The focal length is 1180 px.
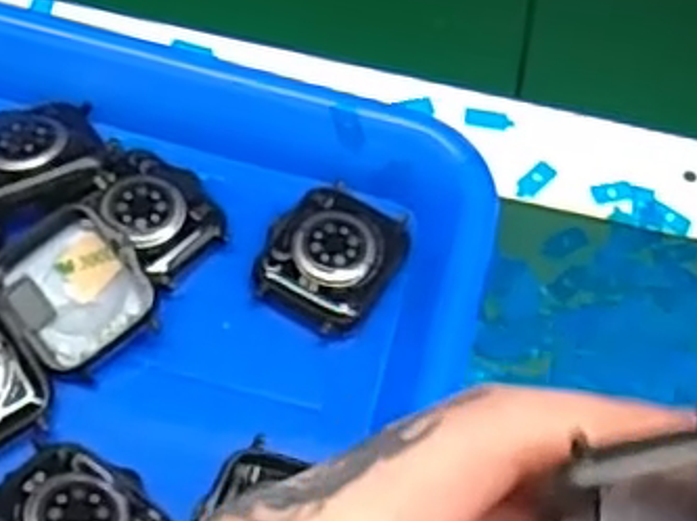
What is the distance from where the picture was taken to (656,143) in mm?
403

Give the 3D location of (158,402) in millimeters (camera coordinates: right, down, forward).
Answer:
(-54, 40, 340)

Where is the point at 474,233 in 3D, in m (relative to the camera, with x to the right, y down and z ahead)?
(0.037, -0.008, 0.346)

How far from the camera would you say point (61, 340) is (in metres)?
0.34

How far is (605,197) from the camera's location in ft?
1.27

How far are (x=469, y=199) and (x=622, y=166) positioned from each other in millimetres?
73

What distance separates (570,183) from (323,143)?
85mm

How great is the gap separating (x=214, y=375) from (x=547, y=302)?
10.5cm

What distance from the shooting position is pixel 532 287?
0.37 meters

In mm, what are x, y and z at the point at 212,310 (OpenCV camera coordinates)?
(-40, 15, 352)

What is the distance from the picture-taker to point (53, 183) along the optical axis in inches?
13.95

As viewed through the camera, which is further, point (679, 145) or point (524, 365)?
point (679, 145)

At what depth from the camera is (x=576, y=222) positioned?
384 millimetres

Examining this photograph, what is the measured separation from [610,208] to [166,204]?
5.65 inches

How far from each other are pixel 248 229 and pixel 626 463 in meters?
0.19

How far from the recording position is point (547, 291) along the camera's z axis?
0.37 meters

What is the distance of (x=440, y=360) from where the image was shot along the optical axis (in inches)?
12.85

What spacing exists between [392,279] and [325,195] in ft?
0.11

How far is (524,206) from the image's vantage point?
386mm
